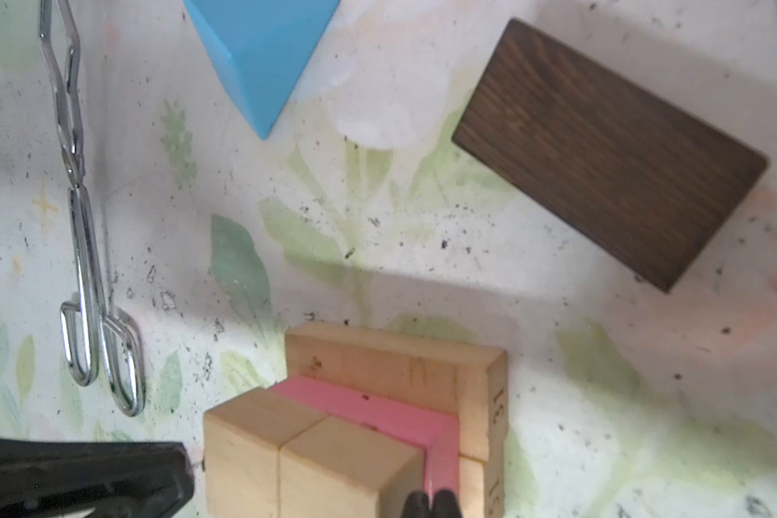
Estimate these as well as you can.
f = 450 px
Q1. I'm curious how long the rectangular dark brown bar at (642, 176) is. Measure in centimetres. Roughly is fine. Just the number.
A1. 6

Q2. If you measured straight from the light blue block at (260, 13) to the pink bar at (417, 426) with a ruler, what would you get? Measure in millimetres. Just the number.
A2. 120

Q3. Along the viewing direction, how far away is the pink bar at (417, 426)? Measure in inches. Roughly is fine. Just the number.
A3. 5

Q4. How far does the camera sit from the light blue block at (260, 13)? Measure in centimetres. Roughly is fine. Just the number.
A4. 14

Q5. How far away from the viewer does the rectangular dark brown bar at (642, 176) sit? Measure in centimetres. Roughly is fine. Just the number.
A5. 9

